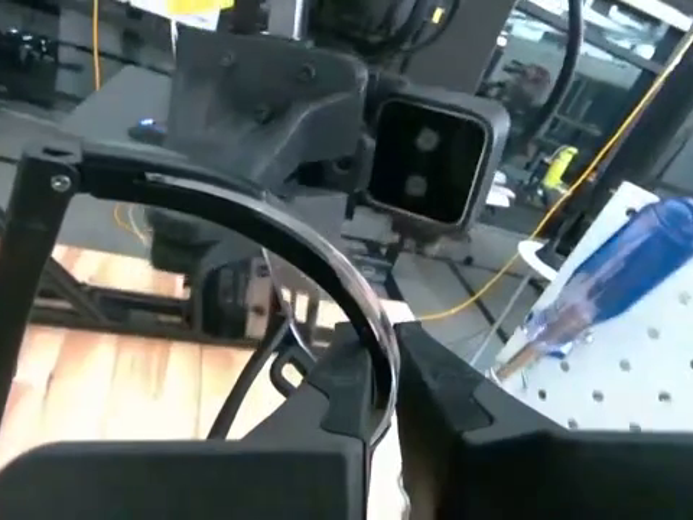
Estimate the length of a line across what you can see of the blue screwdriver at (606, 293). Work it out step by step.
Real span ≈ 3.2 cm
Endpoints: (579, 266), (624, 311)
Span in pixels = sqrt((624 - 579)^2 + (311 - 266)^2) = 64 px
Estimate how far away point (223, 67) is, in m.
0.14
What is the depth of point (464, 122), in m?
0.17
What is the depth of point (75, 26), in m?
2.75
